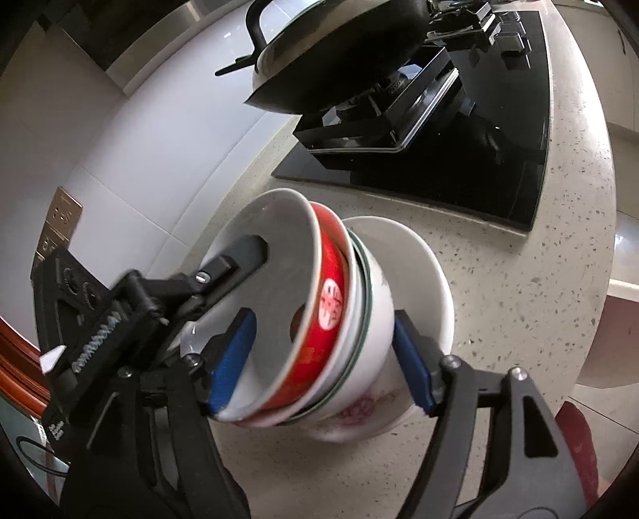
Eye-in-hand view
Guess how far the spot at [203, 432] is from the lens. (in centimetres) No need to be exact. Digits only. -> 4
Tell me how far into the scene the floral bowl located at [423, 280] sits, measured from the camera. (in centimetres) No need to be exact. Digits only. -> 12
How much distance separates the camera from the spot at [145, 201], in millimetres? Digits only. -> 404
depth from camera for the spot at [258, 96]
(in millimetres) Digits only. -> 217
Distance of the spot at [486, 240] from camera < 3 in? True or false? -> false
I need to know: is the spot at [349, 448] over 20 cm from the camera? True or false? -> false
